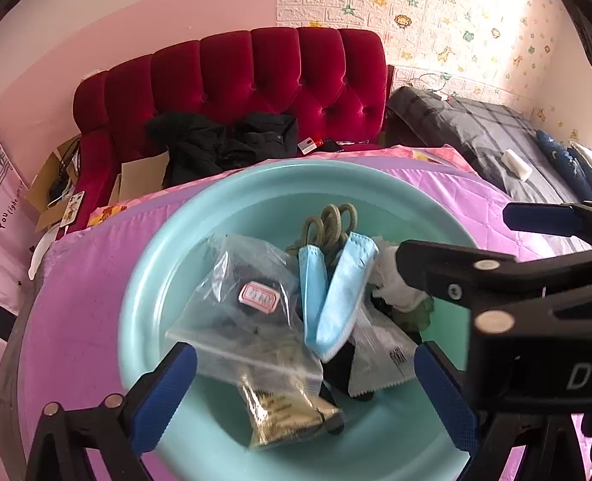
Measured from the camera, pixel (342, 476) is 12 cm away.
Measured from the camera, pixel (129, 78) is 67 cm away.
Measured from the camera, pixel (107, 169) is 75 cm away.
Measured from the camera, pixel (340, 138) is 104 cm away.
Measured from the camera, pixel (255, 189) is 22 cm away.
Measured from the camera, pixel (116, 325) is 22 cm away.
